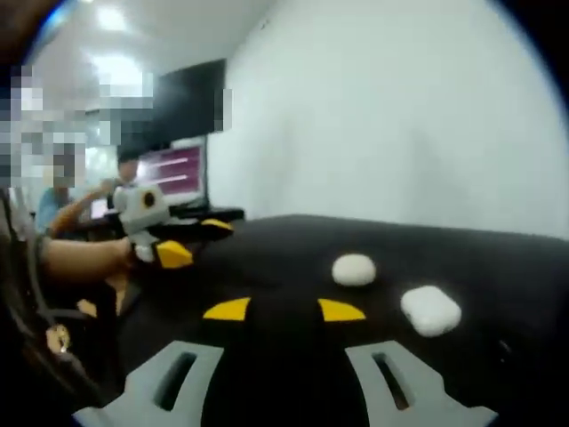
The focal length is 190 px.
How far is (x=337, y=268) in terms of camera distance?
208 mm

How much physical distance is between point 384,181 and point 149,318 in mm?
672

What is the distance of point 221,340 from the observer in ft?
0.197

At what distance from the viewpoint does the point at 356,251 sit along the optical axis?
0.316 m

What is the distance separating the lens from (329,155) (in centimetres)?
73.2

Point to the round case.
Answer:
[354, 269]

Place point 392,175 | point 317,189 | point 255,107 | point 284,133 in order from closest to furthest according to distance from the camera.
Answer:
point 392,175 < point 317,189 < point 284,133 < point 255,107

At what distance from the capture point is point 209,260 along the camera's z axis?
0.314 meters

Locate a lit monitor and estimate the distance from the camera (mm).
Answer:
(173, 173), 711 mm

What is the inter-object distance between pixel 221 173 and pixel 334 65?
1415mm

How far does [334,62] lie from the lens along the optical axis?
59.0 cm

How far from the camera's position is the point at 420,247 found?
281 millimetres

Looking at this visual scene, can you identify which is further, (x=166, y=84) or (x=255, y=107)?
(x=255, y=107)

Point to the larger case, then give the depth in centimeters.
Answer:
(430, 309), 9.9 centimeters

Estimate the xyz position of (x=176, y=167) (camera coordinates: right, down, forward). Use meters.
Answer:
(-0.477, -0.208, 0.711)

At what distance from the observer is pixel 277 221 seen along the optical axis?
760 millimetres

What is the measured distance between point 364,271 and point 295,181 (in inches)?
30.28

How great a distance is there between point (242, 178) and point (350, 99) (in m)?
0.986

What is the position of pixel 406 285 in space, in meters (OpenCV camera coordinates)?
(0.140, 0.081, 0.172)

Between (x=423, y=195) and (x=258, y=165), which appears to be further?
(x=258, y=165)
